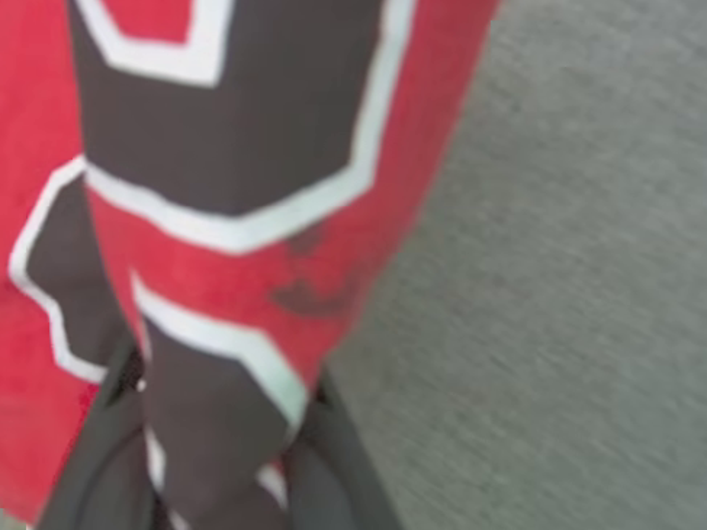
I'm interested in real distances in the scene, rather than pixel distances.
[request] For the log: distance between the spot at pixel (468, 156) and the spot at pixel (685, 407)?
[reply] Roughly 72mm in a straight line.
[request] Estimate the distance from the camera to the spot at pixel (704, 169).
[reply] Maybe 174mm.
[request] Any idea how far the spot at pixel (453, 494) is from the spot at pixel (536, 517)?
[reply] I get 18mm.
[request] At what distance from the camera does the spot at pixel (536, 517) appear?
[reply] The camera is 170mm from the spot at pixel (536, 517).
